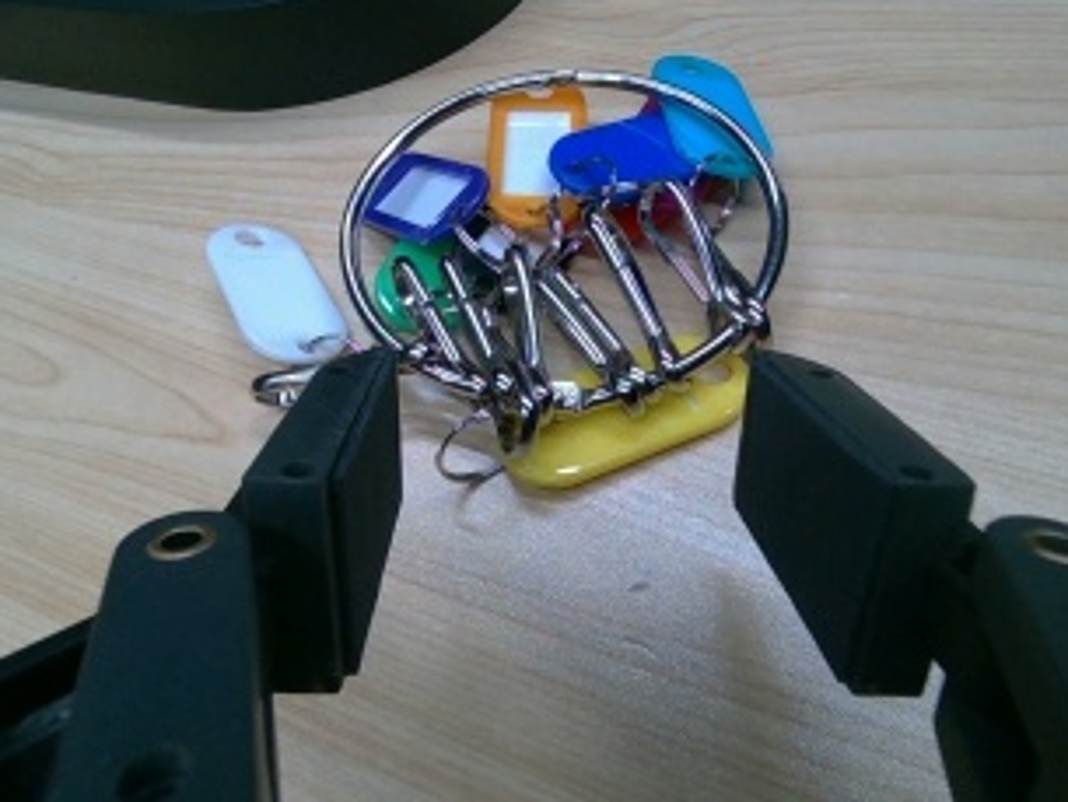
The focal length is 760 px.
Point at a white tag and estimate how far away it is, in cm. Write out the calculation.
Location: (292, 323)
Opposite edges: (233, 314), (314, 273)
Size in pixels = √((314 - 233)² + (314 - 273)²) = 91 px
Physical size ≈ 2.0 cm
Distance = focal length × physical size / size in pixels = 760 × 2.0 / 91 = 16.7 cm
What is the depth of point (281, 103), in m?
0.217
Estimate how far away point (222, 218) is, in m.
0.193
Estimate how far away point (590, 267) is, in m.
0.161
